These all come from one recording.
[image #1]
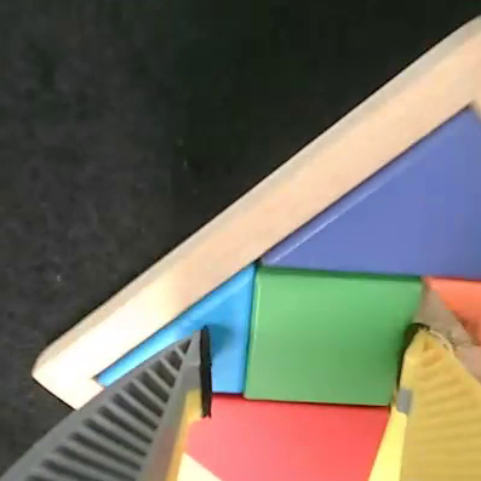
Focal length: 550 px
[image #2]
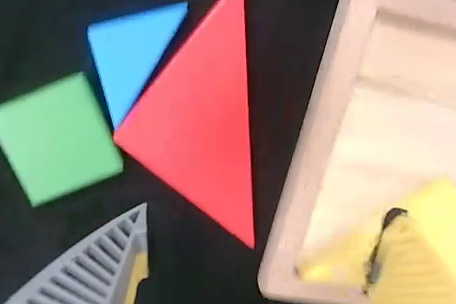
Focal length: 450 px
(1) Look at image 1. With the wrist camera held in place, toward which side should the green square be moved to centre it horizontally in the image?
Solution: Left
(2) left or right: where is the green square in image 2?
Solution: Left
